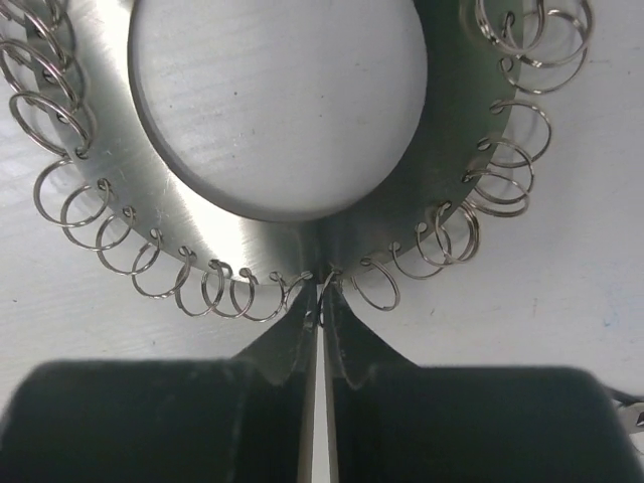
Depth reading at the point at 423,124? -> 121 millimetres.
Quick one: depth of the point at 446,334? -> 171 millimetres.
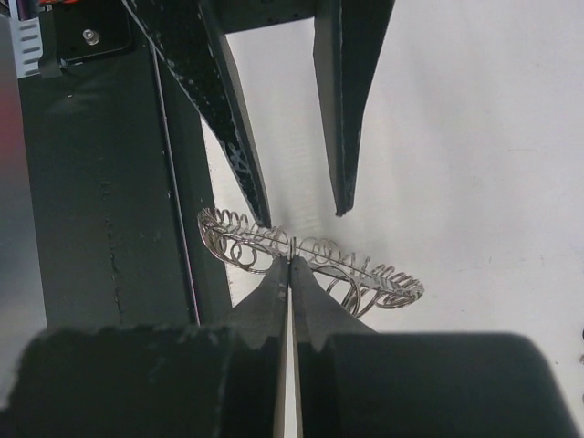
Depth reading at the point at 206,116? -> 104 millimetres.
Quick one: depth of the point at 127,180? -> 321 millimetres.
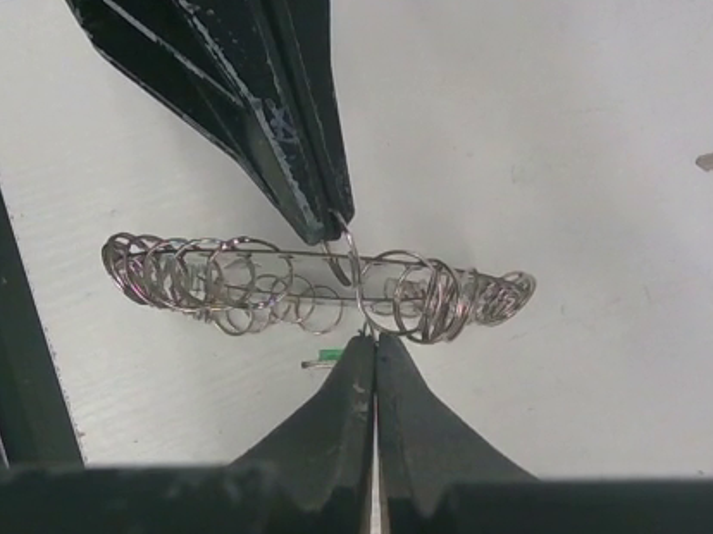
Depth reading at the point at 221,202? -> 312 millimetres.
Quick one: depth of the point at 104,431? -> 295 millimetres.
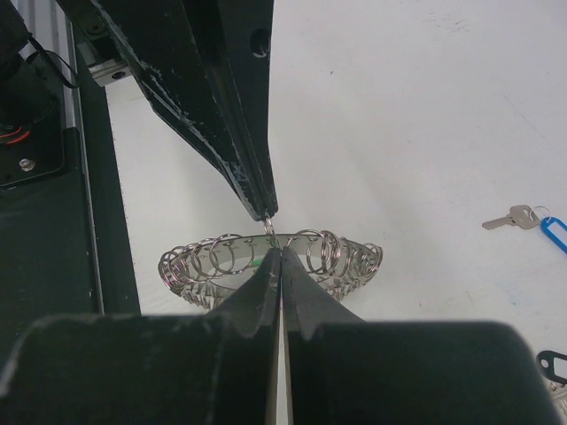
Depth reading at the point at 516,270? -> 302 millimetres.
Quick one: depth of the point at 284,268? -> 119 millimetres.
